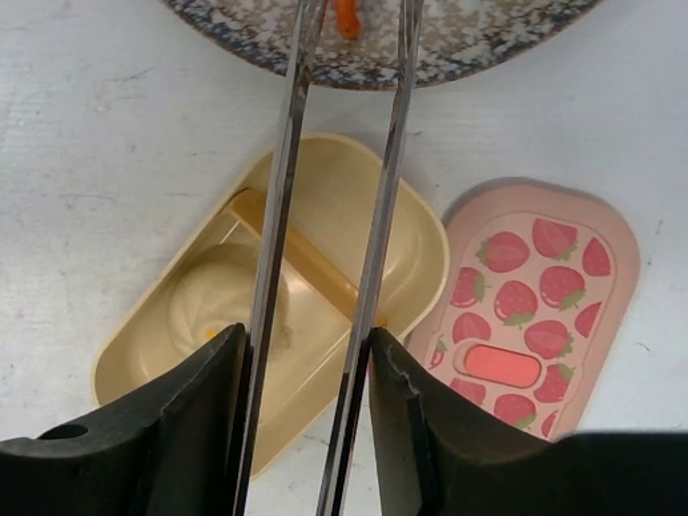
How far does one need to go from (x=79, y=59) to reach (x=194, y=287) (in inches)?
4.96

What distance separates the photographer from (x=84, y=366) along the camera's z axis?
29.4 centimetres

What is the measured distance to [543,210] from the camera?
25.8 centimetres

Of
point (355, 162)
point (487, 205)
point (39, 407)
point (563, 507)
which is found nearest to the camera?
point (563, 507)

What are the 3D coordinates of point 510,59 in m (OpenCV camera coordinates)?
(0.078, -0.093, 0.249)

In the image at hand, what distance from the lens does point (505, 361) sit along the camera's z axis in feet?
0.908

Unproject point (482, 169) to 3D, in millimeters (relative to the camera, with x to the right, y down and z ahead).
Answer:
(68, -44, 262)

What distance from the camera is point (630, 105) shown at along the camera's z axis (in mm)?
253

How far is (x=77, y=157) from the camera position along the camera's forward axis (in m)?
0.265

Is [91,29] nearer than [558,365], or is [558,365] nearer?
[91,29]

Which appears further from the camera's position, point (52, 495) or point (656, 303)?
point (656, 303)

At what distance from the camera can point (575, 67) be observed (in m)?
0.249

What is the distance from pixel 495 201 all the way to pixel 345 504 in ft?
0.660

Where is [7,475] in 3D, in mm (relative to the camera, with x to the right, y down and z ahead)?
(-28, 18, 41)

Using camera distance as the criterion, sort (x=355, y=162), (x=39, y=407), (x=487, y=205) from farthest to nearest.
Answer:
(x=39, y=407)
(x=487, y=205)
(x=355, y=162)

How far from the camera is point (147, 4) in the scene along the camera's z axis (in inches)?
9.71

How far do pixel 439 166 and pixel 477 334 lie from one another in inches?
3.50

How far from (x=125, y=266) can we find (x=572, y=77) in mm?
245

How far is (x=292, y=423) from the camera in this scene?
0.269 metres

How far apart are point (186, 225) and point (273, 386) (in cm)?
10.0

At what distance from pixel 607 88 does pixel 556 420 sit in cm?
17.3

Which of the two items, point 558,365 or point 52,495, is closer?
point 52,495

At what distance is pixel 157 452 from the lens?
6.8 cm
